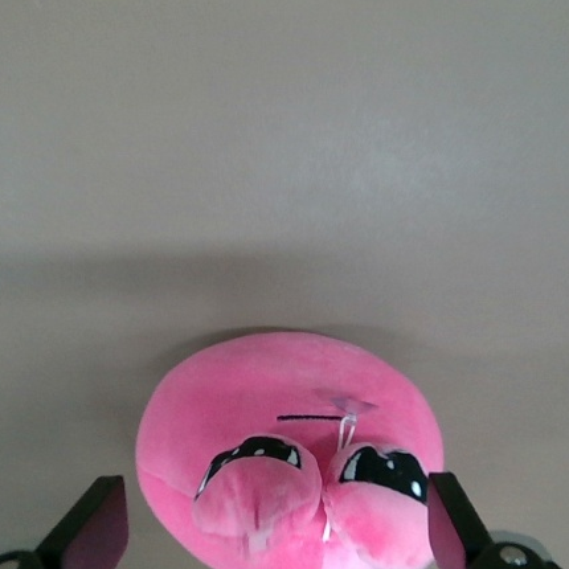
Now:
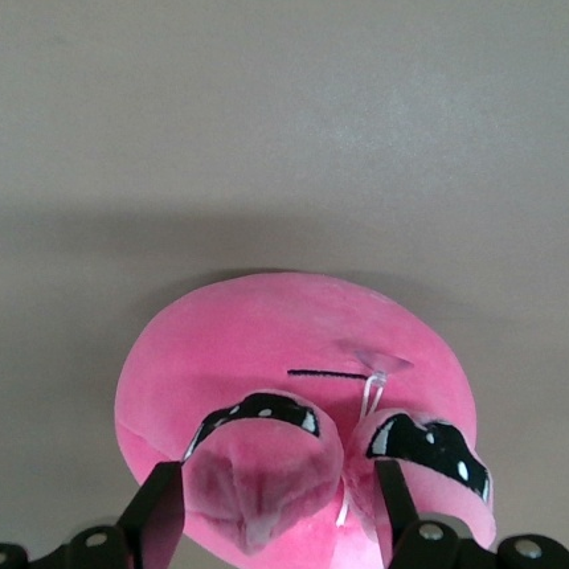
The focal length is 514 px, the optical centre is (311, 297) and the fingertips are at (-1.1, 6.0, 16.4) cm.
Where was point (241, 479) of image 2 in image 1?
[242, 504]
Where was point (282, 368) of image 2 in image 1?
[272, 415]
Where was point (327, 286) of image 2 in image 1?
[308, 343]
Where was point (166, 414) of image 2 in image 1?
[180, 459]
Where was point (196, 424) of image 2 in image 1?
[206, 464]
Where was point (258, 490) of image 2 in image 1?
[255, 511]
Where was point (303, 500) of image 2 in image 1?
[290, 518]
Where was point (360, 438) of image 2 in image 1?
[335, 468]
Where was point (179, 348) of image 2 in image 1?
[188, 403]
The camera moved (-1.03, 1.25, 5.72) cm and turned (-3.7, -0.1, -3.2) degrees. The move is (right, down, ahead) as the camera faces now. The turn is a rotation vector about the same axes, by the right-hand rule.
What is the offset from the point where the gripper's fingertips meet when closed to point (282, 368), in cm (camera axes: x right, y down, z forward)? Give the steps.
Match in image 1: (272, 415)
Lens distortion: small
Without the rotation = (272, 415) rotated by (3.7, 0.1, 3.2) degrees = (268, 378)
Parallax in x = 268 - 282 = -14 px
Pixels from centre = 268 - 311 = -43 px
Depth = (focal length * move right - pixels from centre * move ahead) / parallax = (514 * (-1.03) - (-43) * 5.72) / (-14) = (-529.42 - (-245.96)) / (-14) = -283.46 / (-14) = 20.2 cm
Right of the camera = (x - centre x) * depth / focal length = (282 - 311) * 20.2 / 514 = -1.1 cm
Down from the camera = (y - centre y) * depth / focal length = (368 - 297) * 20.2 / 514 = 2.8 cm
Offset = (right, down, depth) - fingertips = (-1.1, 2.8, 20.2) - (-1.1, 6.0, 16.4) = (0.0, -3.2, 3.8) cm
Between the fingers? no
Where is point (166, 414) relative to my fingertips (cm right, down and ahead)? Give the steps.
Match in image 1: (180, 459)
Lens distortion: small
Without the rotation = (180, 459) rotated by (3.7, 0.1, 3.2) degrees = (175, 416)
Parallax in x = 175 - 166 = 9 px, too small to triangulate
Depth ~ 22.0 cm
Right of the camera = (x - centre x) * depth / focal length = (166 - 311) * 22.0 / 514 = -6.2 cm
Down from the camera = (y - centre y) * depth / focal length = (414 - 297) * 22.0 / 514 = 5.0 cm
Offset = (right, down, depth) - fingertips = (-6.2, 5.0, 22.0) - (-1.1, 6.0, 16.4) = (-5.1, -1.0, 5.6) cm
Between the fingers? no
